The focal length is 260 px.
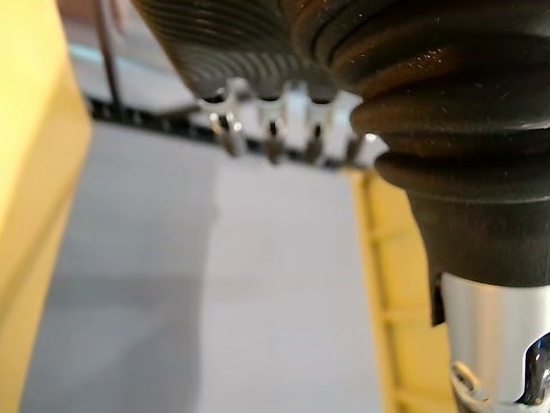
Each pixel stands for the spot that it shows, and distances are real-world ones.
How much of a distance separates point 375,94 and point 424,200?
0.030 metres

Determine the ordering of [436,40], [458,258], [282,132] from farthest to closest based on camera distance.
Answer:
[282,132], [458,258], [436,40]

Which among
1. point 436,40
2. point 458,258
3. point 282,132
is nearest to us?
point 436,40

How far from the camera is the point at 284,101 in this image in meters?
0.146

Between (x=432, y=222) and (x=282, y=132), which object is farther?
(x=282, y=132)

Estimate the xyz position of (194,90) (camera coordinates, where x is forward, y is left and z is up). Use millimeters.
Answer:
(115, 38, 55)

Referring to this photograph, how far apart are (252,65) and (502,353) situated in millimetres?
125

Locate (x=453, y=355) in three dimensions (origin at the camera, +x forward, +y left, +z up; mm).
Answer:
(84, -55, -45)

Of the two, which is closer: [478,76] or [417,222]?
[478,76]

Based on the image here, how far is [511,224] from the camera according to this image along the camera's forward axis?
0.055m

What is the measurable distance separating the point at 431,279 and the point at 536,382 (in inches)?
1.65

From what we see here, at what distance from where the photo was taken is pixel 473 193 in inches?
2.00

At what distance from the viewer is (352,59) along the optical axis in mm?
63

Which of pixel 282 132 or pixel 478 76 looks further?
pixel 282 132

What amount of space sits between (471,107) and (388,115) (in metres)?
0.017

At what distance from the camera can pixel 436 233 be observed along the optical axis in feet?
0.226

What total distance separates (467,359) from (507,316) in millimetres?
22

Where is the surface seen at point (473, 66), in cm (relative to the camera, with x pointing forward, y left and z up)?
(4.9, -3.6, 2.8)

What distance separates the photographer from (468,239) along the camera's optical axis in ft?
0.202

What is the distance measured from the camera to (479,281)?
0.212 feet

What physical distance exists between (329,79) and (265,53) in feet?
0.082

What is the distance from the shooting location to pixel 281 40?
0.085m

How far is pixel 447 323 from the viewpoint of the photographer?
0.088 m
